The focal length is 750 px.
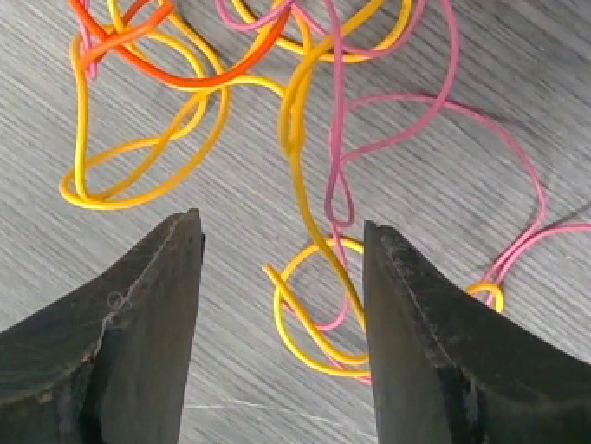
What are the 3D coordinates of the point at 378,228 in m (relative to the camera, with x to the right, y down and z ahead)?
(0.015, 0.001, 0.138)

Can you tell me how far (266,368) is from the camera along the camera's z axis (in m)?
0.25

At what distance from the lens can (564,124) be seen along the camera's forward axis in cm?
16.6

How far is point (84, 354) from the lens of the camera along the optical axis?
3.20 inches

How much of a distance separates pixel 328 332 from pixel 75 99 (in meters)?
0.10

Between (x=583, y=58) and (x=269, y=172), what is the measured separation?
8.5cm

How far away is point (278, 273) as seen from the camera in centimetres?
22.3

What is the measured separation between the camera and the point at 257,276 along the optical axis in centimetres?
22.8

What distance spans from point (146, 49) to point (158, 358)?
0.11 metres

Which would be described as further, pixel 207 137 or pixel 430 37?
pixel 207 137

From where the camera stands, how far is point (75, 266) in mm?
254

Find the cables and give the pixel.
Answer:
(248, 26)

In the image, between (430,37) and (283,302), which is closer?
(430,37)

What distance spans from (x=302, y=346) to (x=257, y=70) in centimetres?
9.5

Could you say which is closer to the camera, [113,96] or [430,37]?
[430,37]

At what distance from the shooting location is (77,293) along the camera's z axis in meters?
0.10

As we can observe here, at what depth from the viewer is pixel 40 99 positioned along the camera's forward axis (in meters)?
0.21

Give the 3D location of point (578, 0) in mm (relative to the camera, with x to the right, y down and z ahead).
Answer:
(57, -45, 149)
